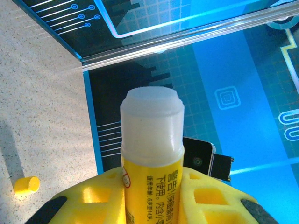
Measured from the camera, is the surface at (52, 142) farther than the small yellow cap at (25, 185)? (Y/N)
Y
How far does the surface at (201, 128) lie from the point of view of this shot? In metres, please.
Close to 0.628 m.
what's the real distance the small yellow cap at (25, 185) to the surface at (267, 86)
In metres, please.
Somewhere around 0.711 m.
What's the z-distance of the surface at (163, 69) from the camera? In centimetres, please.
It's roughly 68.4 cm from the lens.
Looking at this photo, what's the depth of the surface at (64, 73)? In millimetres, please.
I'd estimate 512 mm.
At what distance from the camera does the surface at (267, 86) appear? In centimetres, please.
That's 61.7 cm.
